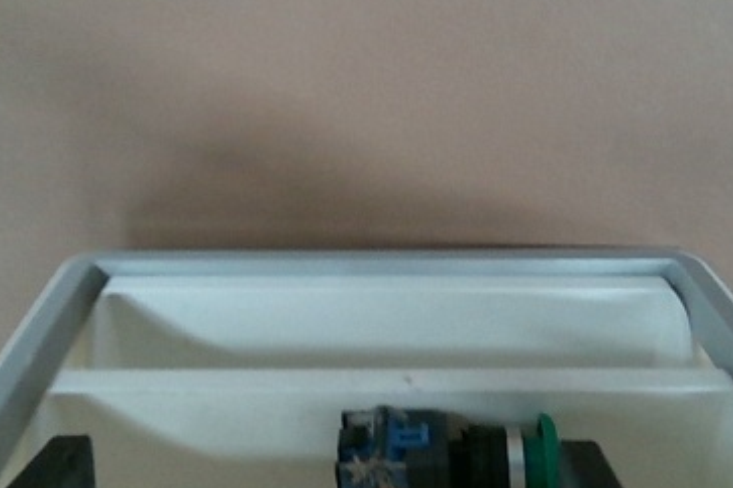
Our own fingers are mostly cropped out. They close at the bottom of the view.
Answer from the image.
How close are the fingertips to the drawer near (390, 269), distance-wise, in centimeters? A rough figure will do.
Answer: 19
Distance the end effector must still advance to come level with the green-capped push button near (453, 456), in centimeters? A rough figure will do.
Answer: 10
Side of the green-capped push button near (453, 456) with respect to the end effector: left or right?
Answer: right
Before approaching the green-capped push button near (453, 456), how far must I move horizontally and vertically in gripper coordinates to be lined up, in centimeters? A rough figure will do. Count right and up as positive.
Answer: (4, -4)
